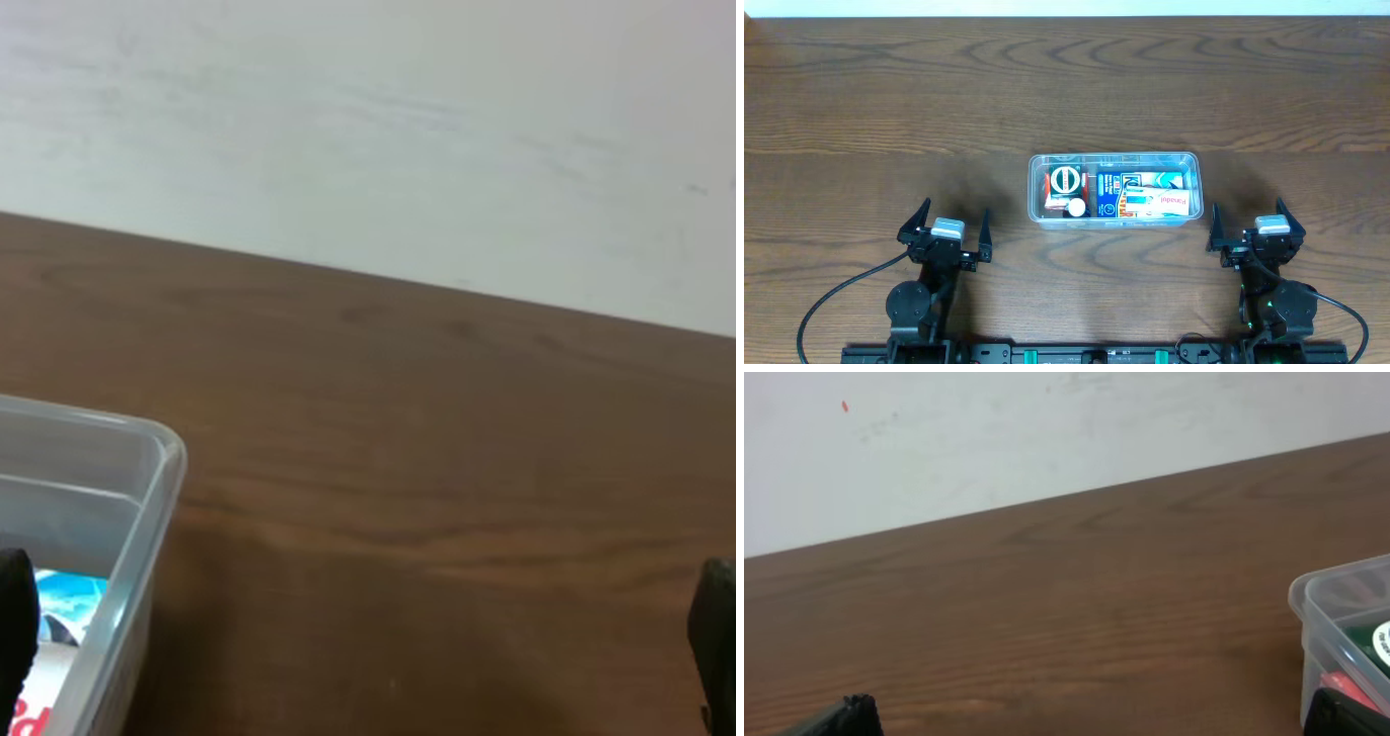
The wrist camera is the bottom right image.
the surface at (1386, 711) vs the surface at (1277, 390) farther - the surface at (1277, 390)
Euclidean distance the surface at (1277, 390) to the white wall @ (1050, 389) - 11.4 in
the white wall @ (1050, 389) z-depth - 21.3 in
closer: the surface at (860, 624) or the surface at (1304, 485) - the surface at (860, 624)
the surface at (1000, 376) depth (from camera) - 20.8 in
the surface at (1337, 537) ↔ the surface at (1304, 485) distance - 4.8 in
